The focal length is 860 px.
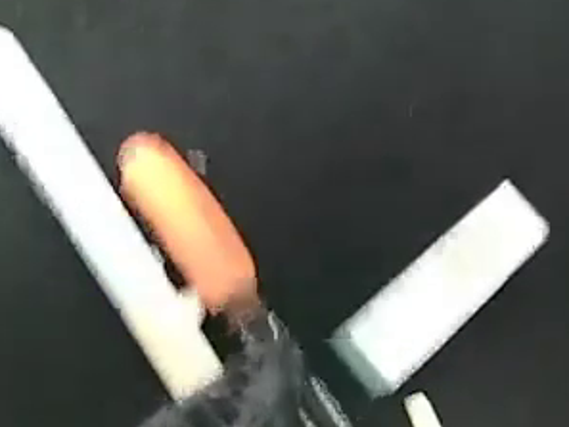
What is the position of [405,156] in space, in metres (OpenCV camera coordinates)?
(0.034, -0.016, 0.242)

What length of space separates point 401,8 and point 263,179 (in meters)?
0.07

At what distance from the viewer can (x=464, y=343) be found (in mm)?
219

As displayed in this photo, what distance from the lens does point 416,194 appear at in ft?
0.78

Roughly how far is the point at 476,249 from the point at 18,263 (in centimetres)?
11.2

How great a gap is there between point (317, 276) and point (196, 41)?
7.5 centimetres

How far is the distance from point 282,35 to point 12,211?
0.09 meters

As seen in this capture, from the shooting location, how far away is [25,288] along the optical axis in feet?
0.68

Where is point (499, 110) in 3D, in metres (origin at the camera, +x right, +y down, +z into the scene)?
(0.064, -0.031, 0.256)

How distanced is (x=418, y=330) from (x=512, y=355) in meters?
0.03

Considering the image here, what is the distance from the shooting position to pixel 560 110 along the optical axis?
259 millimetres

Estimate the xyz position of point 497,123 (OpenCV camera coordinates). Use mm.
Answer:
(63, -27, 253)

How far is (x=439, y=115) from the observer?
25.0 centimetres

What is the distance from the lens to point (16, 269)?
0.680ft

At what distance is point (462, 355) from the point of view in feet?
0.71

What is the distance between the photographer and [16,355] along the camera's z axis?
200mm

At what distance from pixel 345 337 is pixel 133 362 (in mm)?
50

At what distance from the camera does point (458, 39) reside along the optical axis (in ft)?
0.86
